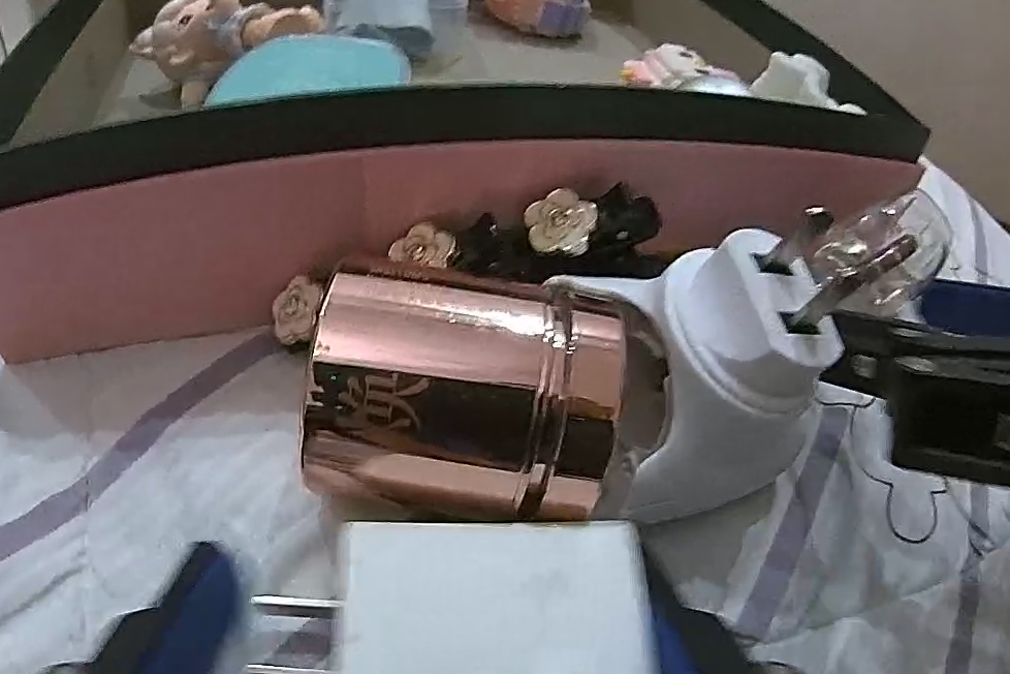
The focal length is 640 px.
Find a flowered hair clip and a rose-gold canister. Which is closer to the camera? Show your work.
Flowered hair clip: at (564, 235), depth ≈ 13.2 cm
Rose-gold canister: at (455, 393), depth ≈ 10.0 cm
Compare the depths: 10.0 < 13.2
Answer: rose-gold canister
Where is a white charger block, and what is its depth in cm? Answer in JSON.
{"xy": [478, 641], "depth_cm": 9.1}
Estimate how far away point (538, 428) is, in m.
0.100
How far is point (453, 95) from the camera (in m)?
0.118
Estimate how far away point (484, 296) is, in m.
0.108
